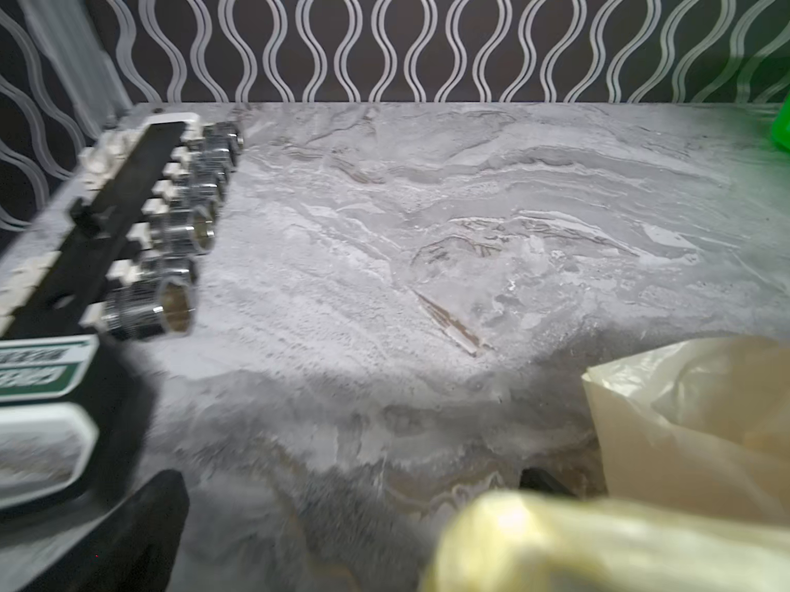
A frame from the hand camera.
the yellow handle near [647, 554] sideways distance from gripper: 2.1 inches to the right
